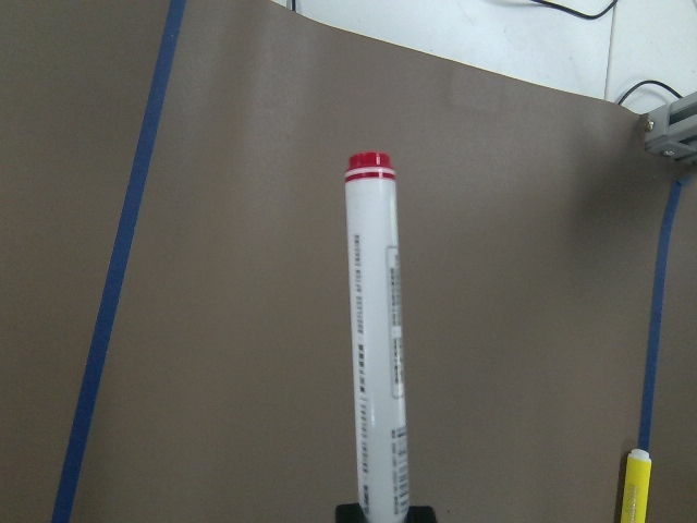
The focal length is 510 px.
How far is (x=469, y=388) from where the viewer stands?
1.186 ft

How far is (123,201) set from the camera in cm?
31.9

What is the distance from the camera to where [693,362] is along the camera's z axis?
0.401 meters

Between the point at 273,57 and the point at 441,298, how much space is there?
0.670 ft

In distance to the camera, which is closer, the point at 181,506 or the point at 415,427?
the point at 181,506

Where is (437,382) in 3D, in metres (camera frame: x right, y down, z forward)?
(0.063, 0.084, 0.357)

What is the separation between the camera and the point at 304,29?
353mm

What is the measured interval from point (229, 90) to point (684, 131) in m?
0.327

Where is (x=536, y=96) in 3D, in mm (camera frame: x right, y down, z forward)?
(145, -129, 389)

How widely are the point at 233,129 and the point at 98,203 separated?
0.097 metres

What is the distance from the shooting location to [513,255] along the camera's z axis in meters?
0.375

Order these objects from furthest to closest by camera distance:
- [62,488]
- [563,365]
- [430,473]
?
[563,365]
[430,473]
[62,488]

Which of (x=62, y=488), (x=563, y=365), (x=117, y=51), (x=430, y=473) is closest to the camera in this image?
(x=62, y=488)

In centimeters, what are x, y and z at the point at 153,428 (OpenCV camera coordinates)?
(-12.1, 10.2, 31.3)

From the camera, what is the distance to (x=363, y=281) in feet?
0.443

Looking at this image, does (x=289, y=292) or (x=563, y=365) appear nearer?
(x=289, y=292)

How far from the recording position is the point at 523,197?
0.380 metres

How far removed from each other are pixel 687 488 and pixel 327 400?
29.7 centimetres

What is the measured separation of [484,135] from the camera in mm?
377

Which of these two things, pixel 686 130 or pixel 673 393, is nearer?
pixel 686 130

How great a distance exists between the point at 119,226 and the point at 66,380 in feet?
0.323

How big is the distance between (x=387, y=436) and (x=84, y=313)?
24.6 centimetres

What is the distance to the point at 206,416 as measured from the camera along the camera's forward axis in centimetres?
32.0
